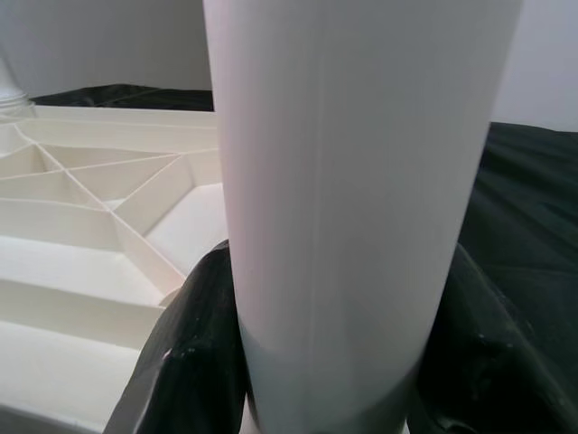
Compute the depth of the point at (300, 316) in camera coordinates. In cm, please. I'd say 5.4 cm.
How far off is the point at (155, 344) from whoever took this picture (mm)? I'd estimate 57 mm.
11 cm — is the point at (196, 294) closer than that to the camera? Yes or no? yes
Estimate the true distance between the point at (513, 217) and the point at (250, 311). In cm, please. roughly 25.5 cm
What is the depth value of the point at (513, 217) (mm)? It's roughly 255 mm from the lens.
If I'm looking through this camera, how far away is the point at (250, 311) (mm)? Roughly 58 mm from the viewpoint.
